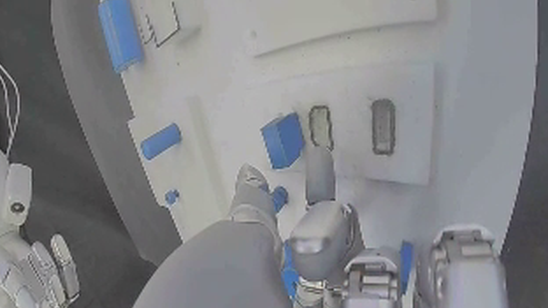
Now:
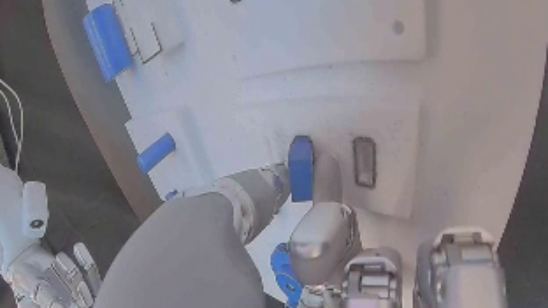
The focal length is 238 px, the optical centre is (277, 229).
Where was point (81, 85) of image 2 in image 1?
[84, 89]
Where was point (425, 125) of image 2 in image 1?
[439, 88]
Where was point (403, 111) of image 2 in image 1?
[419, 71]
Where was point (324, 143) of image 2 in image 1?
[341, 112]
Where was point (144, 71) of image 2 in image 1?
[155, 59]
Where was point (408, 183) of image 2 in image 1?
[425, 146]
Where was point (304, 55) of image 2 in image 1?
[325, 24]
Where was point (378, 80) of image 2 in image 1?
[394, 46]
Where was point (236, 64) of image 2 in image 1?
[255, 40]
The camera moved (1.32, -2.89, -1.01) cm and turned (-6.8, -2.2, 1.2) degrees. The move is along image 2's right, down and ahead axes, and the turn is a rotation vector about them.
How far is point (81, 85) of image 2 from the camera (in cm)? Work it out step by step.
Match in image 1: (84, 89)
Lens distortion: too large to triangulate
Depth by eye ≈ 36.5 cm
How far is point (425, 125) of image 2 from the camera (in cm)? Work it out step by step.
Match in image 1: (439, 88)
Lens distortion: too large to triangulate
Depth by eye ≈ 9.1 cm
